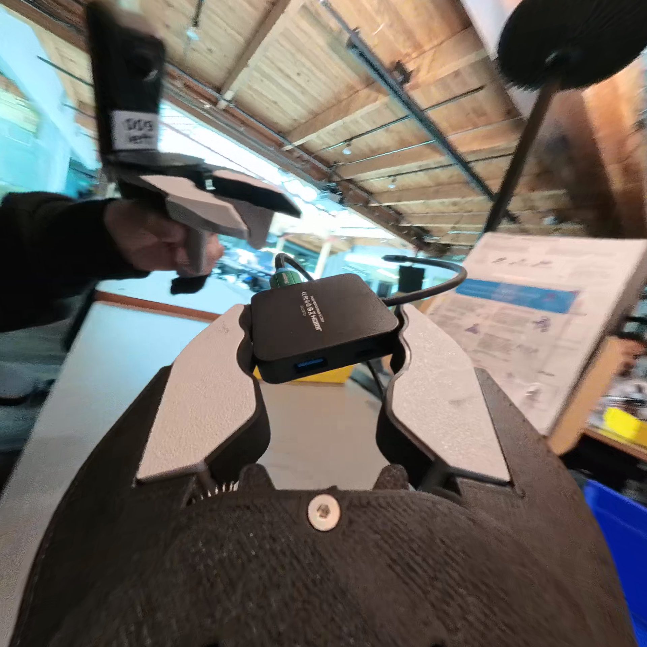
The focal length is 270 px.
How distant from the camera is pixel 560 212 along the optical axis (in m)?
4.632

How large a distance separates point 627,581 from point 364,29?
3934 millimetres

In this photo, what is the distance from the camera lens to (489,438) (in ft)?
0.220

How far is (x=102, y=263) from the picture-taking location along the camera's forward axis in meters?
0.264

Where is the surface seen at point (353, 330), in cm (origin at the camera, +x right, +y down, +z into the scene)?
(1.2, 0.3, 10.9)

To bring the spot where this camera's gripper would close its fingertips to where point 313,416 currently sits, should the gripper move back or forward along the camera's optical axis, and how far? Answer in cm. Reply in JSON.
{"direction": "forward", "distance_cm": 32.7}

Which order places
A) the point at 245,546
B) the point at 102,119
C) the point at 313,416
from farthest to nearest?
the point at 313,416
the point at 102,119
the point at 245,546

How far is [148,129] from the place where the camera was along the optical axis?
0.225m

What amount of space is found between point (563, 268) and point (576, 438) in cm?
33.4

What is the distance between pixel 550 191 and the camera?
381.4 cm

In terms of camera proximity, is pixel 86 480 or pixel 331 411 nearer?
pixel 86 480

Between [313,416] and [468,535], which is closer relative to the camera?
[468,535]

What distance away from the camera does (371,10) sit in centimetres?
247.2

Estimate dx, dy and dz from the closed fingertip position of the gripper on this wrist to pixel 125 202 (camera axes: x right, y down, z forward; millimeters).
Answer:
(-173, -97, 92)

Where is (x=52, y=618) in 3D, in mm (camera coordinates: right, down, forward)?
(-41, 45, 41)

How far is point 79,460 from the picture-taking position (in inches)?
9.64

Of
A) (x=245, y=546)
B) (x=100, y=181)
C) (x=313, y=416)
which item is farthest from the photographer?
(x=100, y=181)

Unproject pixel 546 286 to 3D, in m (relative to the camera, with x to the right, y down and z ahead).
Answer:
(0.429, -0.070, 0.522)

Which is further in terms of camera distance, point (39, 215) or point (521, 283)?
point (521, 283)

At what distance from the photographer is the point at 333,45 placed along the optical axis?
2.959 meters

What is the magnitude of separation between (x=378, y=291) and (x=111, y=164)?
3.213 meters

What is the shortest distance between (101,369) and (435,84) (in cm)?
411.0

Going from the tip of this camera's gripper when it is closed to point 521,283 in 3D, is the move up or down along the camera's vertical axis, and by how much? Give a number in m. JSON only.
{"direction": "up", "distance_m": 0.073}

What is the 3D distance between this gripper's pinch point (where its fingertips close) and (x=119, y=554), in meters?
0.114

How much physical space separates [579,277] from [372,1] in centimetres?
334.4

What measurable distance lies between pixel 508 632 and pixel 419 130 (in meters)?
4.957

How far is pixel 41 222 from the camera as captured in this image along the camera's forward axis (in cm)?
24.9
